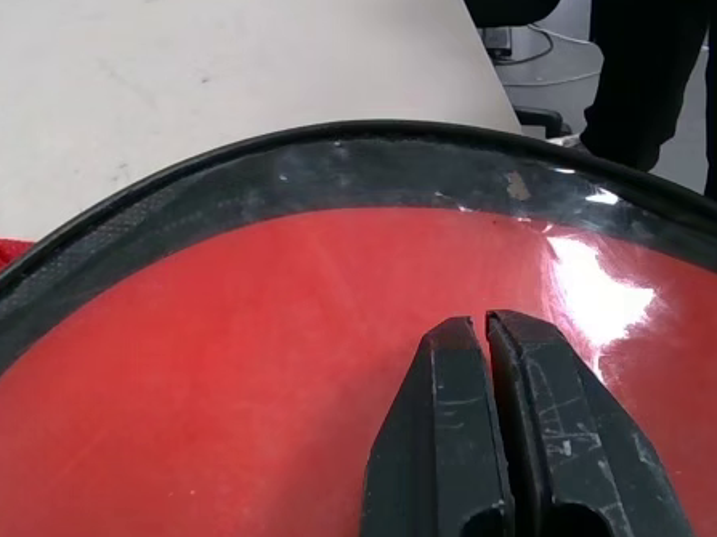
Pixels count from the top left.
**distance camera the case at pixel (595,295)
A rough figure will do.**
Roughly 0.12 metres.

**distance the surface at (138,204) and the case at pixel (595,295)
A rough figure will do.**
Roughly 0.09 metres.

**how far behind the surface at (138,204), depth-wise, is the surface at (72,140)? A rough figure will do.**
Roughly 0.06 metres.

**please estimate depth for the surface at (417,71)
A rough figure will do.**
Roughly 0.21 metres.

**How far into the scene is the surface at (278,96), counting from the camera? A rough figure will do.**
Roughly 0.21 metres.

